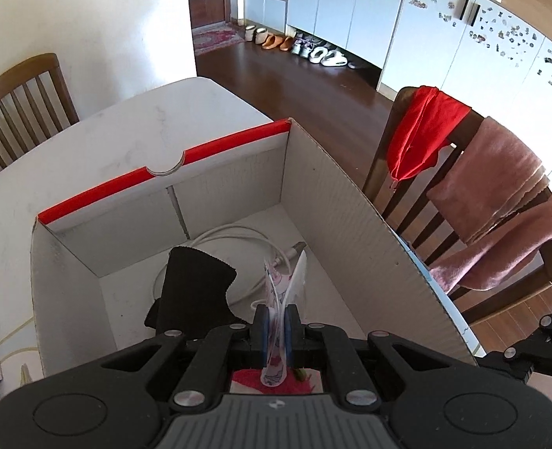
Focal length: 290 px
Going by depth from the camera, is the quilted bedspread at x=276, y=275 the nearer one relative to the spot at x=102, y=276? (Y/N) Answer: I don't see the quilted bedspread anywhere in the frame.
At which pixel can you see the open white cardboard box, and how far away, in inches? Answer: x=338, y=200, 8 inches
In three-dimensional space, how far apart are the spot at x=413, y=447 and the red cloth at x=423, y=141, in inches? Roughly is fine. Answer: Roughly 21 inches
At which pixel can you see a white table, and how far away, in inches? Answer: x=121, y=137, 14 inches
For this image, determine the depth of the spot at x=429, y=141. Measure in inches. Roughly is fine. Answer: Roughly 18 inches
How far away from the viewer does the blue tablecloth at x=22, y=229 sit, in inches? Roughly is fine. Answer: I don't see any blue tablecloth in this image.
Next: the spot at x=173, y=136 or the spot at x=193, y=223, which is closer to the camera? Answer: The spot at x=193, y=223
please estimate depth for the black cloth
Measure in inches. Roughly is fine. Answer: Roughly 7 inches
